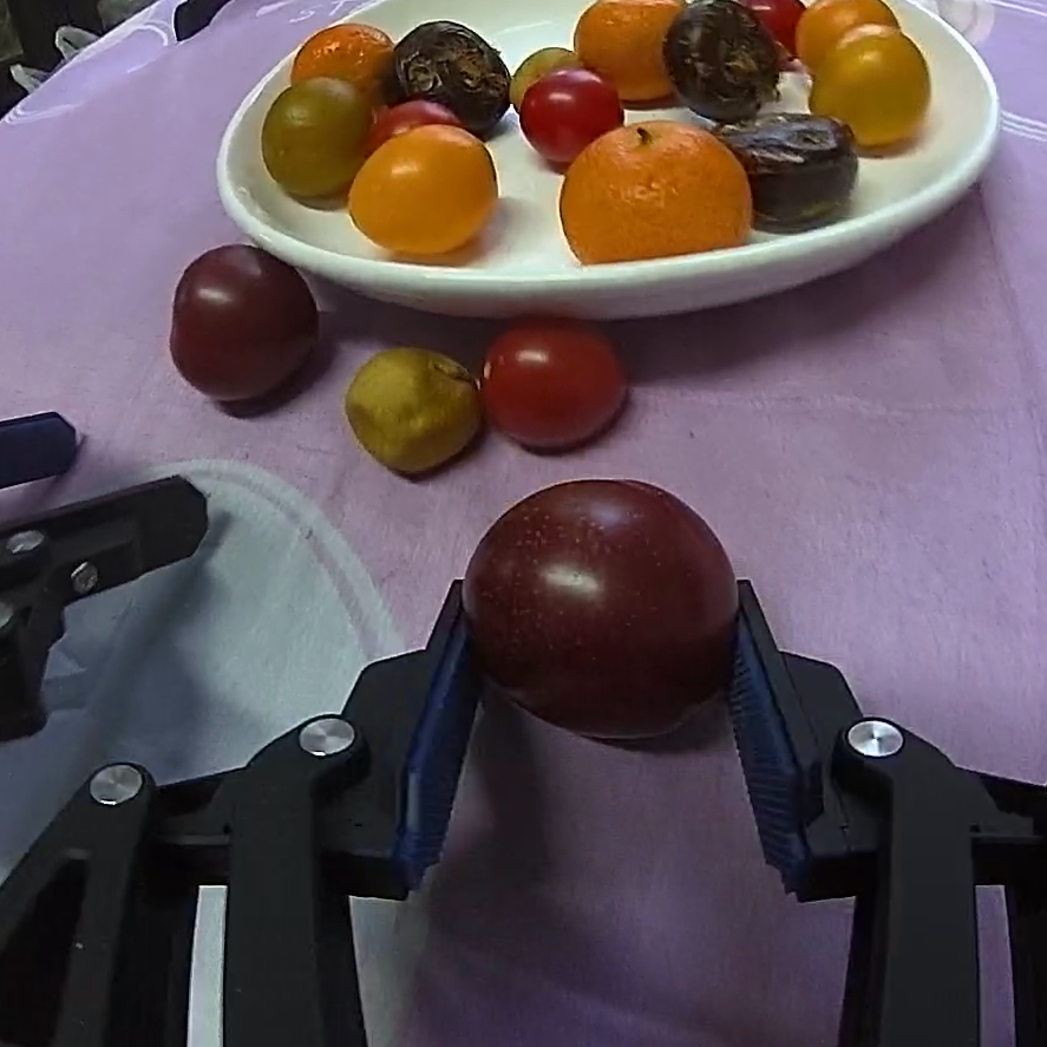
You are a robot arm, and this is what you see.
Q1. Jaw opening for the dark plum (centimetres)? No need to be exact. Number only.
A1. 4

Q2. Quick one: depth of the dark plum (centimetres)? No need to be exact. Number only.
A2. 10

